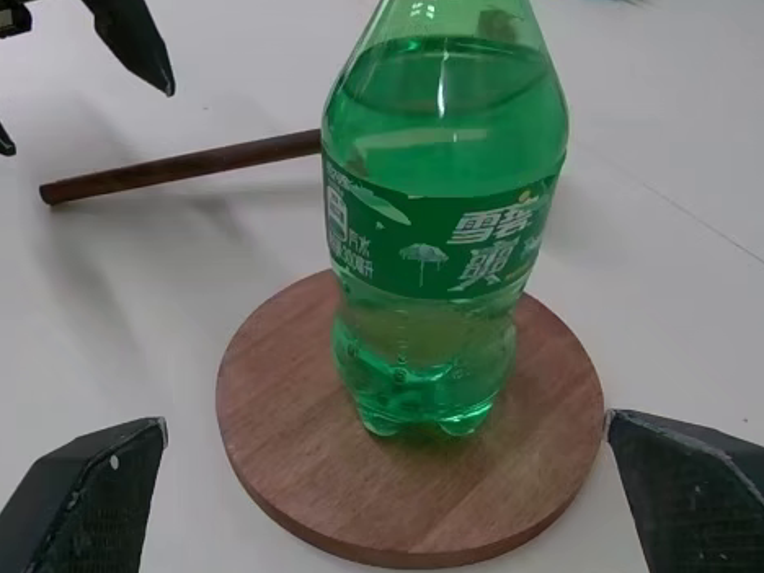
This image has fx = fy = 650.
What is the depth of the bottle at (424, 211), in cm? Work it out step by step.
Actual size ≈ 5.4 cm
Opposite edges: (325, 211), (547, 211)
Size in the image = 547 − 325 = 222 px
Distance = focal length × actual size ÷ size in the image = 650 × 5.4 ÷ 222 = 15.8 cm
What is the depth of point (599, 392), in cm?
23.2
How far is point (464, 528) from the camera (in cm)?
20.0
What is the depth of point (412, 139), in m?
0.14
